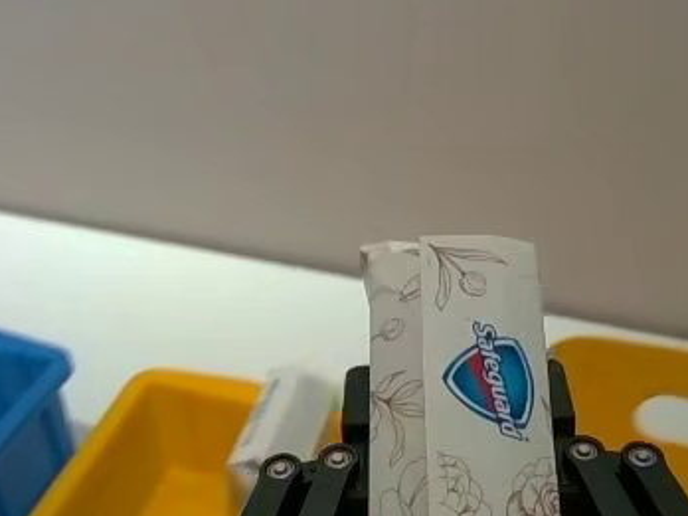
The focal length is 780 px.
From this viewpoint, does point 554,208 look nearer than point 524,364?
No

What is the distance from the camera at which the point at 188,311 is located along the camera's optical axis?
555mm

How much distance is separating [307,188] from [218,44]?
0.11 metres

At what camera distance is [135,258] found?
600 millimetres

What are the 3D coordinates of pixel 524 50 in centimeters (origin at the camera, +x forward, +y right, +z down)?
(45.1, 10.5, -12.0)

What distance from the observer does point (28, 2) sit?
1.736ft

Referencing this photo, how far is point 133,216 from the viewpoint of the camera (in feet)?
2.02

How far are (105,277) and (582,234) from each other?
339 millimetres

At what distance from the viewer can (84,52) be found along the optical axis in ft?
1.77

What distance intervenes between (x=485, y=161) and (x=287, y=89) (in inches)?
5.29

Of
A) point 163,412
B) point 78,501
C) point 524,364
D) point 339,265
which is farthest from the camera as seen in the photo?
point 339,265

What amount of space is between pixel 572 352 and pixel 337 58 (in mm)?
236

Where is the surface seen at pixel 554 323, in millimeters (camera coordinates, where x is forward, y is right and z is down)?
(555, 154, 48)

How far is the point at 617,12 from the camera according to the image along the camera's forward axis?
0.42 meters

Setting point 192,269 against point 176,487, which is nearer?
point 176,487

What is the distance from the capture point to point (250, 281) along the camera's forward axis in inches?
22.97

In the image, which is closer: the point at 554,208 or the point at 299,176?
the point at 554,208

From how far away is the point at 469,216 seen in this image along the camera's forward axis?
0.53m

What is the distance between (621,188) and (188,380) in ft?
0.94

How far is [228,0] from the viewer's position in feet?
1.60

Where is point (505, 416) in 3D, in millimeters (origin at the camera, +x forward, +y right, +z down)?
(148, 31, 31)

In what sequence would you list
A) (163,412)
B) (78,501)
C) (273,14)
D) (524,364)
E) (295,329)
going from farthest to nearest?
(295,329), (273,14), (163,412), (78,501), (524,364)

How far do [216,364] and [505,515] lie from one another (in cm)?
39.1
